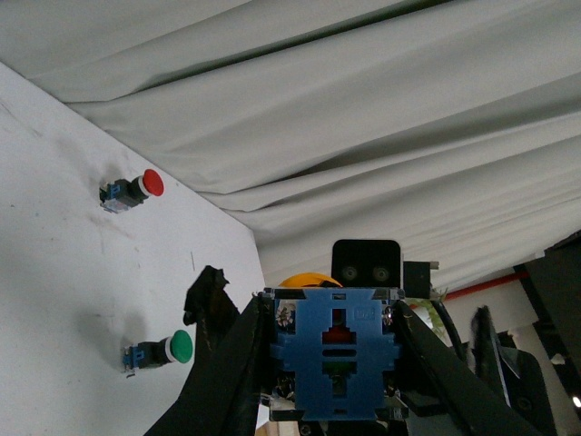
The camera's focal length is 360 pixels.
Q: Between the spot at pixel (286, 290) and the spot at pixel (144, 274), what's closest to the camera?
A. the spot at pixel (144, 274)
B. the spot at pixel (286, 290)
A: B
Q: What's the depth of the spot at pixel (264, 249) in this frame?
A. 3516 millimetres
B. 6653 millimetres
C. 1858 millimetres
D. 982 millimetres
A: D
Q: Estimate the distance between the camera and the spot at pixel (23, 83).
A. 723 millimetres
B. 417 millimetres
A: B
